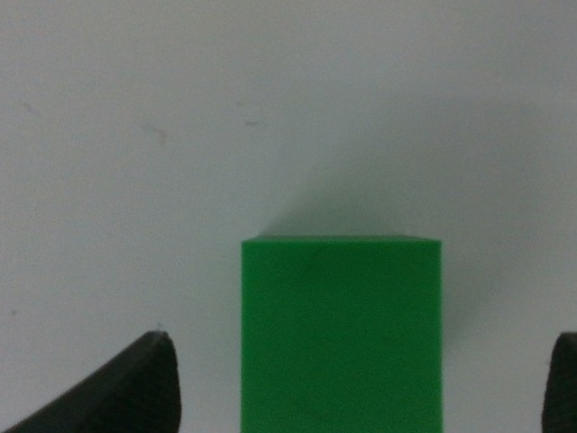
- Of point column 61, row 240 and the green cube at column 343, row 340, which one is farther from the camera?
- Point column 61, row 240.
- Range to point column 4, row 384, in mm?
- Approx. 193 millimeters.
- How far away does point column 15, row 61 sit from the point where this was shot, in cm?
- Approx. 19.0 centimeters.
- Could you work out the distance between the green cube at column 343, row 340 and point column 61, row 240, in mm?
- Approx. 98 millimeters.
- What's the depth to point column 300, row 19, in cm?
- Approx. 19.2 centimeters.
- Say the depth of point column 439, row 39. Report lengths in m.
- Approx. 0.193 meters.
